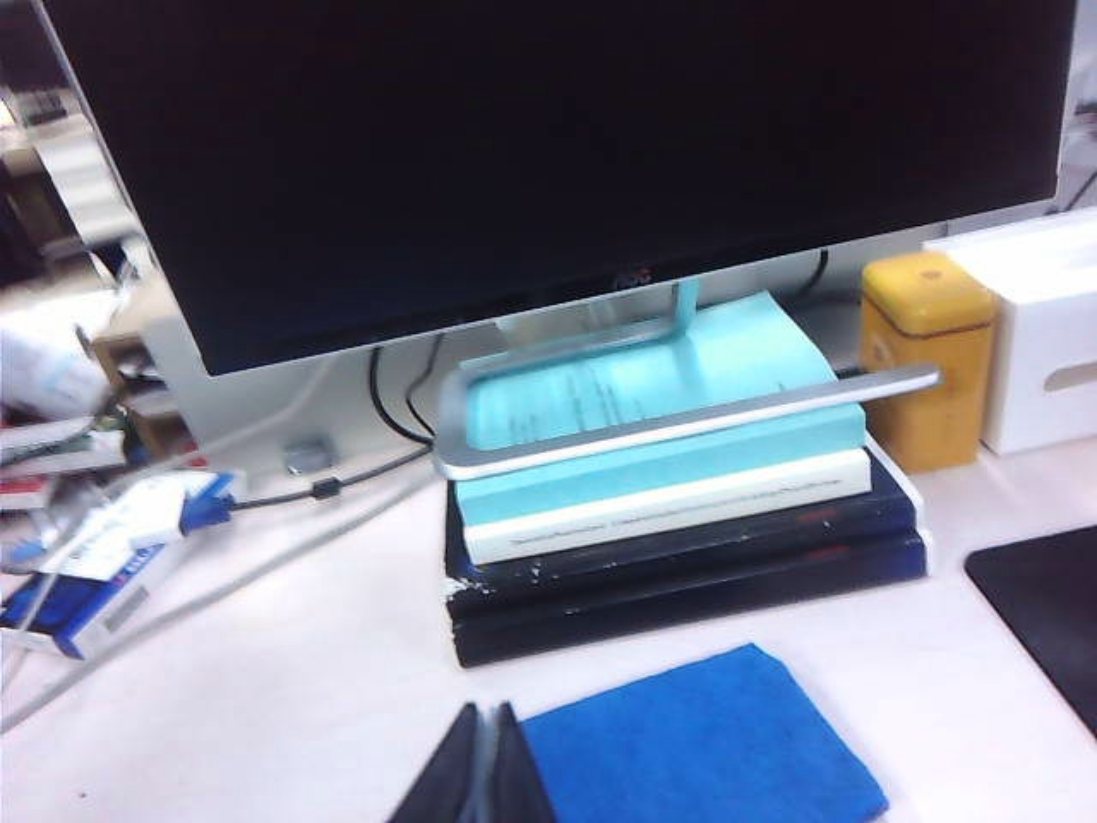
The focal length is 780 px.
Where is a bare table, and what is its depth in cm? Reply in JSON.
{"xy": [259, 684], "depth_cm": 50.2}
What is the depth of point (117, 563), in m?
0.603
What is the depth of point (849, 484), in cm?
48.1
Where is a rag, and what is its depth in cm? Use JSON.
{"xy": [705, 748], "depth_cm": 39.3}
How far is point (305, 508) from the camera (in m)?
0.665
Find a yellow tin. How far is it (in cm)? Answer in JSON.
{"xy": [928, 354], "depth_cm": 51.1}
